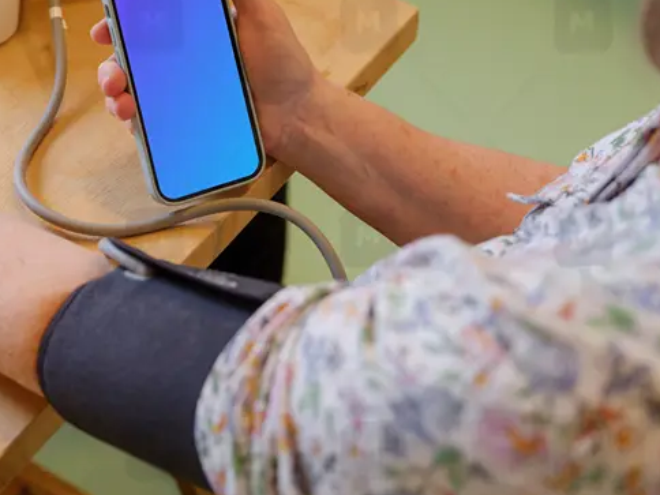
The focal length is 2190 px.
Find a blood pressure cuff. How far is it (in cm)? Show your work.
Location: (143, 353)
Edge pixels: (89, 432), (201, 272)
Span in pixels = sqrt((201 - 89)**2 + (432 - 272)**2) = 195 px
Real span ~ 10.2 cm
Distance from the camera = focal length * real span / span in pixels = 2190 * 10.2 / 195 = 114.6 cm
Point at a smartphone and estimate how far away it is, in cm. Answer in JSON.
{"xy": [182, 68], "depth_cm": 126.4}
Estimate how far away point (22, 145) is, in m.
1.295
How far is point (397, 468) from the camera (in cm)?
103.1
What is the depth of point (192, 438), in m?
1.109
